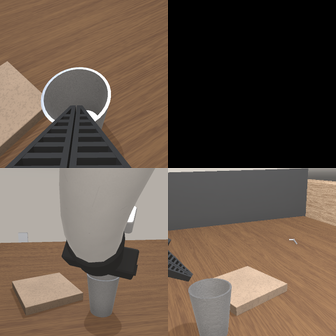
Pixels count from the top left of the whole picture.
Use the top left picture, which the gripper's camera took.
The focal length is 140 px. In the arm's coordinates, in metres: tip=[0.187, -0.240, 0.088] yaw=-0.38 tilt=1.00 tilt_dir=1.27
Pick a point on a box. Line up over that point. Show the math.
Box: at (3, 112)
Where the gripper would land if it went straight down: (83, 129)
Error right in the picture ≈ -0.136 m
Error up in the picture ≈ 0.047 m
Picture right, in the arm's axes = (cos(yaw), sin(yaw)) = (cos(-0.38), sin(-0.38)) = (0.929, -0.371)
Picture up, in the arm's axes = (-sin(yaw), cos(yaw)) = (0.371, 0.929)
Move = error right × picture right + error up × picture up = -0.136 × (0.929, -0.371) + 0.047 × (0.371, 0.929) = (-0.109, 0.094) m
New position = tip + move = (0.187, -0.240) + (-0.109, 0.094) = (0.078, -0.146) m
Length of the move = √((-0.109)² + 0.094²) = 0.144 m
Lined up before the move (within 0.02 m)? 0.144 ≥ 0.02, so no
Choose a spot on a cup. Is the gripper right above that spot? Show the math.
Cup: at (77, 93)
Where the gripper would land if it went straight down: (83, 129)
Error right in the picture ≈ -0.012 m
Error up in the picture ≈ 0.058 m
Picture right, in the arm's axes = (cos(yaw), sin(yaw)) = (cos(-0.38), sin(-0.38)) = (0.929, -0.371)
Picture up, in the arm's axes = (-sin(yaw), cos(yaw)) = (0.371, 0.929)
Move = error right × picture right + error up × picture up = -0.012 × (0.929, -0.371) + 0.058 × (0.371, 0.929) = (0.010, 0.058) m
New position = tip + move = (0.187, -0.240) + (0.010, 0.058) = (0.197, -0.182) m
Length of the move = √(0.010² + 0.058²) = 0.059 m
Lined up (within 0.02 m)? 0.059 ≥ 0.02, so no
